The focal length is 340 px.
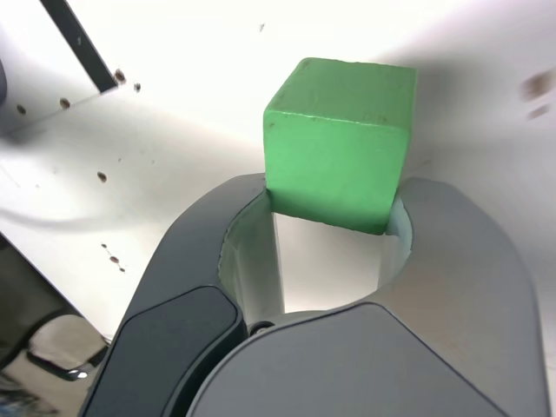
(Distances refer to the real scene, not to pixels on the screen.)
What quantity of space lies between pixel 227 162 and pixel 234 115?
39mm

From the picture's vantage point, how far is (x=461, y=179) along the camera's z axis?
0.209 meters

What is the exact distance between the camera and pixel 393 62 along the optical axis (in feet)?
0.597

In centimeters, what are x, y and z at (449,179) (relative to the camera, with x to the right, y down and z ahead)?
(10.9, -1.9, 21.1)

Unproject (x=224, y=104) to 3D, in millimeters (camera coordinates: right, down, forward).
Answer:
(-34, -70, 226)

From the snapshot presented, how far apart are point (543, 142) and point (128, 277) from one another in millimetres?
400

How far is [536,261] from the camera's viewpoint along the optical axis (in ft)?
0.748

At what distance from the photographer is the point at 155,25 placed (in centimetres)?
20.7

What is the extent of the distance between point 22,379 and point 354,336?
4.940 meters

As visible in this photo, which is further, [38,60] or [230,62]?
[38,60]

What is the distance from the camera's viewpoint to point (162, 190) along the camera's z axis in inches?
11.46

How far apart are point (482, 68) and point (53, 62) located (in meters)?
0.280

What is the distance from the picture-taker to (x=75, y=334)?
46.00 inches

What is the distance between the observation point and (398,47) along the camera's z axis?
6.95 inches

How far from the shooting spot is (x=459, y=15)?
6.35 inches

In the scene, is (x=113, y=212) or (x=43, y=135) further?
(x=113, y=212)

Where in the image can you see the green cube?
(340, 144)
